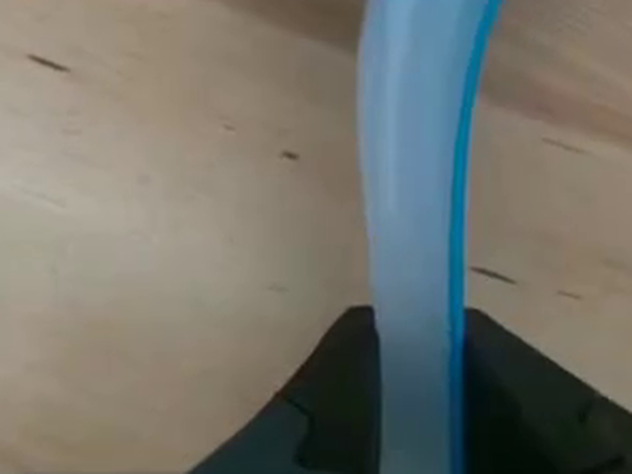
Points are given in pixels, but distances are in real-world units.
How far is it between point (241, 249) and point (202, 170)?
0.014 m

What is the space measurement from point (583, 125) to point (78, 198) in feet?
0.269

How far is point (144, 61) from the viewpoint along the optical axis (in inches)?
4.41

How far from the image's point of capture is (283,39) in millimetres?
111

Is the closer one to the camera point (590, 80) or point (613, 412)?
point (613, 412)

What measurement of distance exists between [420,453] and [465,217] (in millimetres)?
38

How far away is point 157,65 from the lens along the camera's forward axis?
0.112 meters

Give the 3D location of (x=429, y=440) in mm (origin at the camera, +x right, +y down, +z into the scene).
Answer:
(15, 27, 93)

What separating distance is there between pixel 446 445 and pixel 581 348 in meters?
0.032

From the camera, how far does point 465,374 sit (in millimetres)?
89

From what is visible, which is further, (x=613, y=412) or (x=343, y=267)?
(x=343, y=267)

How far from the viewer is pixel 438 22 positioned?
0.102 meters

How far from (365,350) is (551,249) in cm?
4.1

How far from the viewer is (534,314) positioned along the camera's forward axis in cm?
11.0

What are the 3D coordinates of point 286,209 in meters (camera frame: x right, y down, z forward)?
(-0.005, -0.005, 0.112)

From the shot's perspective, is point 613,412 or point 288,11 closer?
point 613,412

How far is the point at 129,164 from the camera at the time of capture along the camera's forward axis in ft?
0.369

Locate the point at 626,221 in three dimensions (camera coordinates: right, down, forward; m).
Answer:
(0.050, -0.002, 0.109)

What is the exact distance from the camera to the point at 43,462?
114 mm

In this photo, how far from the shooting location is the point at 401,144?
0.102m

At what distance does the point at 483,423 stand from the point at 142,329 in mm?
57
